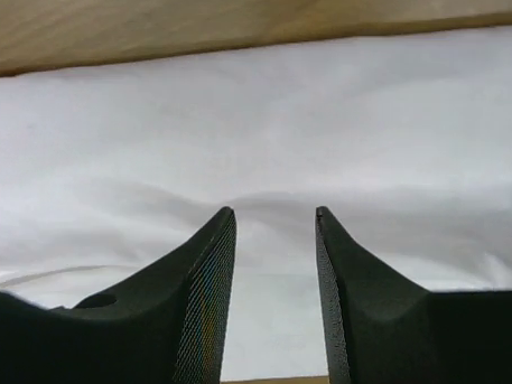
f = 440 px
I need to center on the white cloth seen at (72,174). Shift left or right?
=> Left
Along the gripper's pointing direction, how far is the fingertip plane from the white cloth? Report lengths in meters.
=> 0.059 metres
